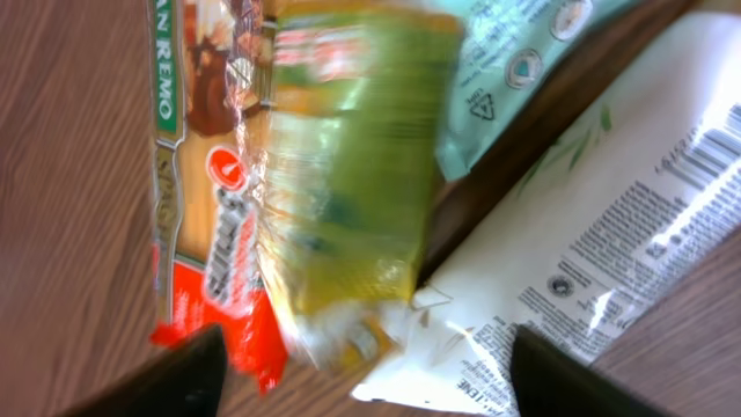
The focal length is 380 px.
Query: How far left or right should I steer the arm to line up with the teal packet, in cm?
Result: 5.5 cm to the right
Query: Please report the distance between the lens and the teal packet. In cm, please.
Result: 13.3 cm
